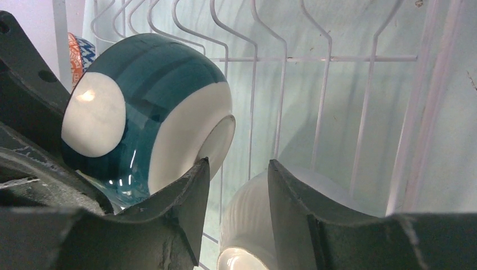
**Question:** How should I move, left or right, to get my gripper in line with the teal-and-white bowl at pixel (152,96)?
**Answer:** left

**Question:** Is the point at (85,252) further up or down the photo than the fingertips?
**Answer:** down

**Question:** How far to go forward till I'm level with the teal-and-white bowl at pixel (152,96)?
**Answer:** around 0.010 m

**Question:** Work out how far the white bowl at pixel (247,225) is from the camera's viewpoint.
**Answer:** around 0.148 m

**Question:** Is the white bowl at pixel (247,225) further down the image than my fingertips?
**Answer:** yes

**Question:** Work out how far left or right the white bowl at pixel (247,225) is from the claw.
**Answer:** right 0.006 m

